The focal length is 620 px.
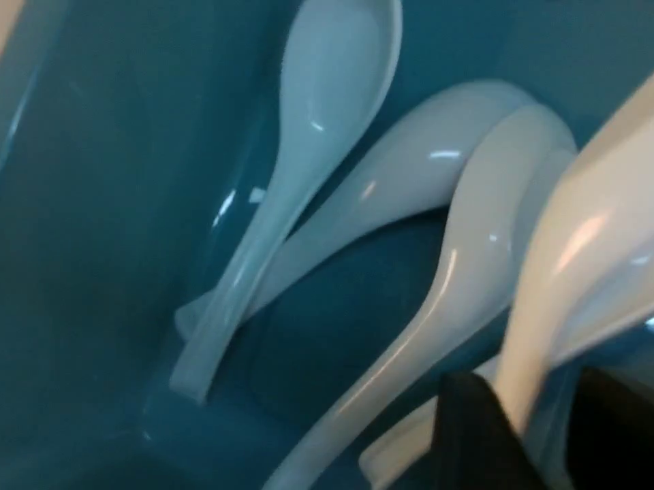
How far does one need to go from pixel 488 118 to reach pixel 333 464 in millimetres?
119

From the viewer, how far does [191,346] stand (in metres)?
0.215

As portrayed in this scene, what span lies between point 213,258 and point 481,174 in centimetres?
9.9

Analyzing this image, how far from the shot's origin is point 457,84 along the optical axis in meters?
0.212

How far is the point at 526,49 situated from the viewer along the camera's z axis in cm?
20.9

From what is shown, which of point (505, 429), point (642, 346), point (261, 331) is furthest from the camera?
point (261, 331)

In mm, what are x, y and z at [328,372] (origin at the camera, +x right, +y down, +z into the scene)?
(1, 43, 205)

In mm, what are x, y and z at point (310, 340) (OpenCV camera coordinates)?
(-6, 32, 208)

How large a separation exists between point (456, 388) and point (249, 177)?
0.144m

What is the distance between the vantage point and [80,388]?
19.7cm

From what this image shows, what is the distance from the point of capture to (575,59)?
0.203m

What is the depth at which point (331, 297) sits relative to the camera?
208 mm

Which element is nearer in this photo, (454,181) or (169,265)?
(454,181)

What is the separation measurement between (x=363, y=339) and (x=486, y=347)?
0.126 feet

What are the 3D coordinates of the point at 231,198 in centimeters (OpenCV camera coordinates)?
(-3.5, -1.7, 22.8)

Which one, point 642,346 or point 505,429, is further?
point 642,346

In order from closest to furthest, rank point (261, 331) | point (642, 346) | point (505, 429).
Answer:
1. point (505, 429)
2. point (642, 346)
3. point (261, 331)

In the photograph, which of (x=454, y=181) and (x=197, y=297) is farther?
(x=197, y=297)

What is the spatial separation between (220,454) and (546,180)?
13.9 centimetres

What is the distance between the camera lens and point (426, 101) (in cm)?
19.5

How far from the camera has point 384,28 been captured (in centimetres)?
20.1

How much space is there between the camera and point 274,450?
0.206 metres

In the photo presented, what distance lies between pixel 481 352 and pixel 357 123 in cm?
8.3
